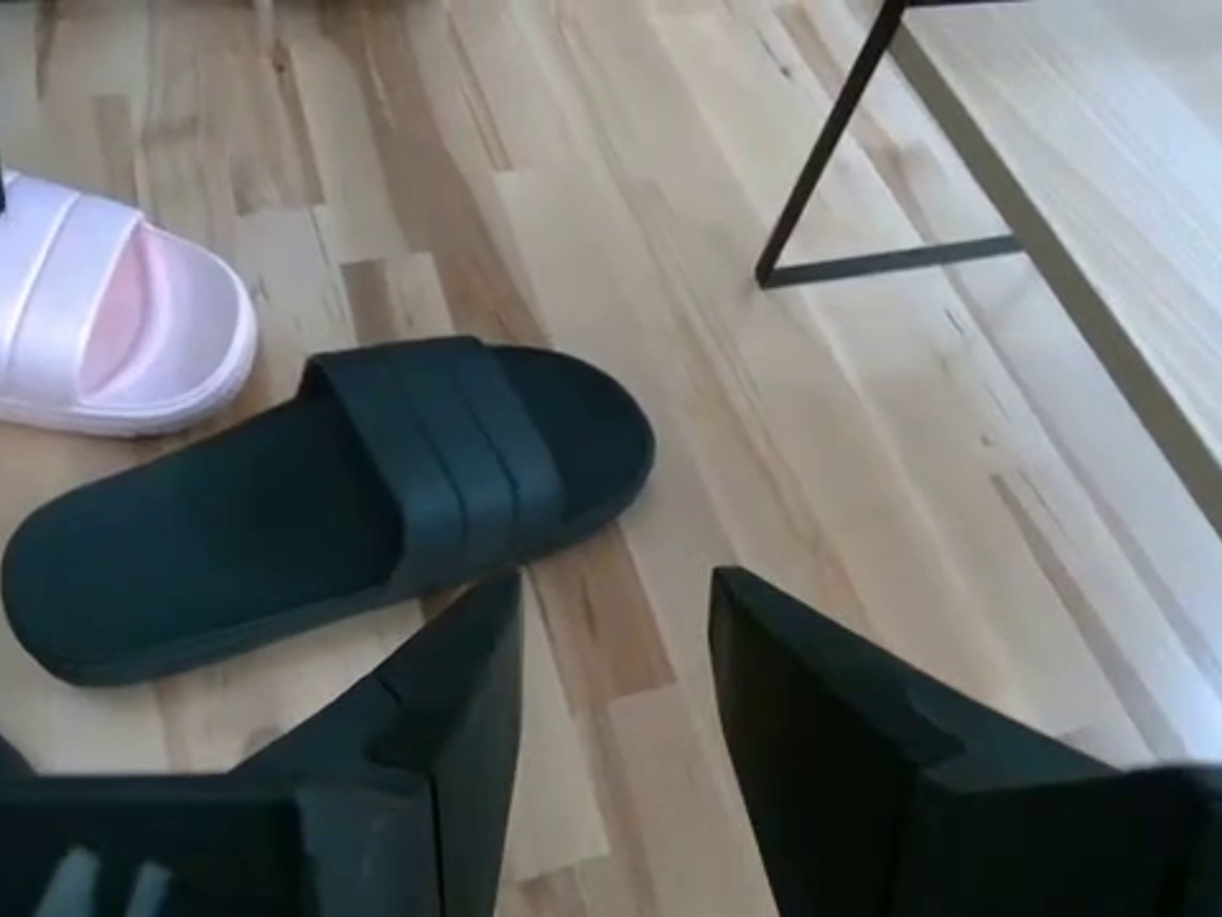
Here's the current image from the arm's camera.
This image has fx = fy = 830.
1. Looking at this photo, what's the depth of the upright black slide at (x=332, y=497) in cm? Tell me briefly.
The upright black slide at (x=332, y=497) appears at a camera distance of 30.4 cm.
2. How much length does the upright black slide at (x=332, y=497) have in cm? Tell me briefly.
The overall length of the upright black slide at (x=332, y=497) works out to 24.0 cm.
